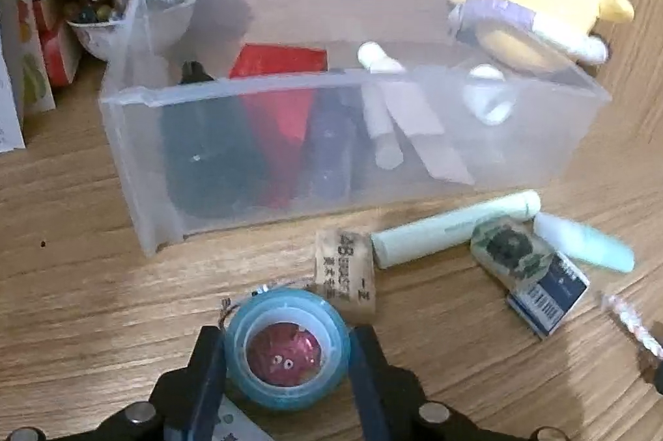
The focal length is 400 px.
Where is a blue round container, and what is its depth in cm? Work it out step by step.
Position in the image: (297, 307)
Opposite edges: (247, 301), (326, 395)
Span in pixels = sqrt((326 - 247)^2 + (395 - 301)^2) = 123 px
Physical span ≈ 3.9 cm
Distance = focal length * physical span / span in pixels = 400 * 3.9 / 123 = 12.7 cm
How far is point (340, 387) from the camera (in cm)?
13.6
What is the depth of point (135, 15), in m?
0.166
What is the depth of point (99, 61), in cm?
29.5
